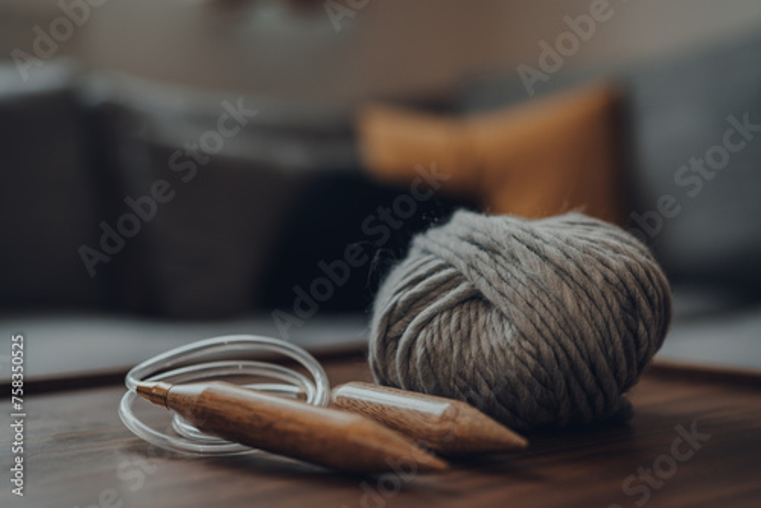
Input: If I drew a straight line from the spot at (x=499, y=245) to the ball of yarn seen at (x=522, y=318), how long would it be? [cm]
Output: 3.7
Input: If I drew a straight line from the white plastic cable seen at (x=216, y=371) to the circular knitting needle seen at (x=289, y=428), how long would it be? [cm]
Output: 15.2
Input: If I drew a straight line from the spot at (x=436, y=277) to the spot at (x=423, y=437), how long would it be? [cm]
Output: 7.7
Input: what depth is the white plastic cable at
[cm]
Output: 56.2
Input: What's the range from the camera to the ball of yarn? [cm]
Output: 44.7
